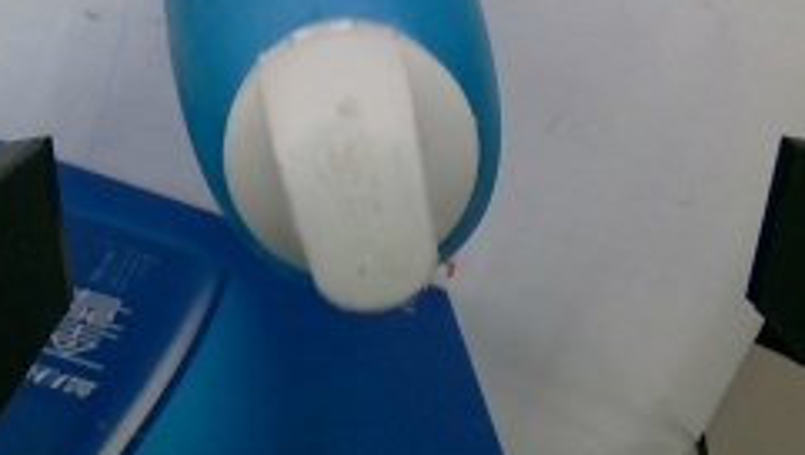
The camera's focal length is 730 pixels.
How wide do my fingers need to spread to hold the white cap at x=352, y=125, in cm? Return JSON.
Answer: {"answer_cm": 3.2}
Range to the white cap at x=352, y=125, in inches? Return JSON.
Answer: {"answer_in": 3.3}
